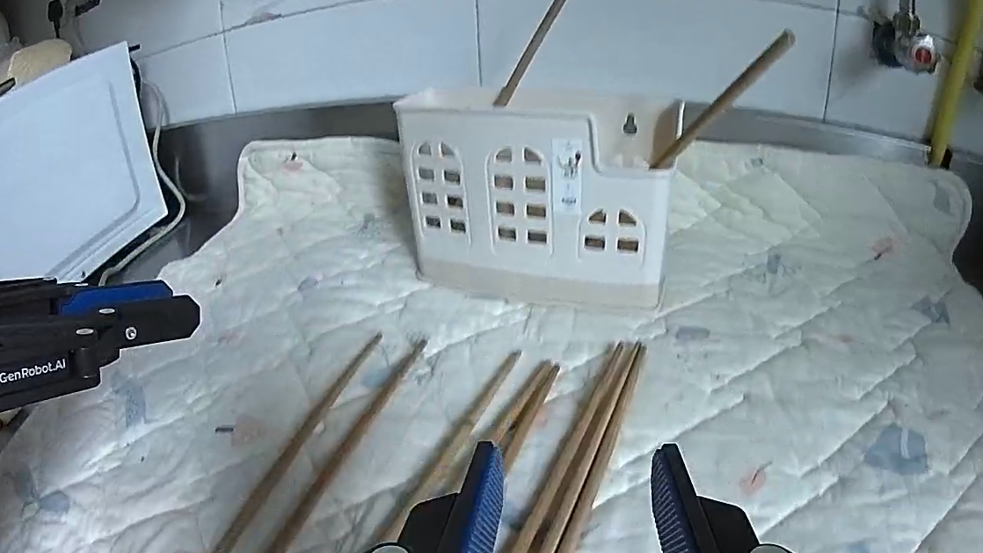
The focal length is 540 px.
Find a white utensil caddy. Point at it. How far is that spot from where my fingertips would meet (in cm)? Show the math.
Where the fingertips would meet: at (575, 472), depth ≈ 12.9 cm
White utensil caddy: at (536, 199), depth ≈ 34.9 cm
Forward = object depth - fingertip depth = 34.9 - 12.9 = 22.0 cm
Right of the fingertips ≈ -2.4 cm
Down from the fingertips ≈ -11.7 cm
Distance = √(forward² + right² + down²) = √(22.0² + (-2.4)² + (-11.7)²) = 25.0 cm
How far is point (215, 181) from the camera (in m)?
0.58
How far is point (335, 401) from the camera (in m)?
0.31
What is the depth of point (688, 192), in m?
0.48
